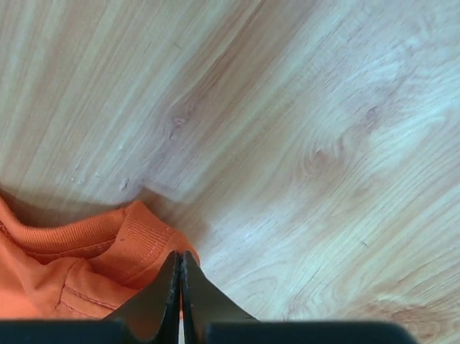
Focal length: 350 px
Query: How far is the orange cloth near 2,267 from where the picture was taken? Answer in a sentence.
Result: The orange cloth near 2,267 appears at a camera distance of 0.188 metres.
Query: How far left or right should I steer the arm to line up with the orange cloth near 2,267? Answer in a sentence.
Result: The lateral shift required before the jaws line up with the orange cloth near 2,267 is 0.097 metres to the left.
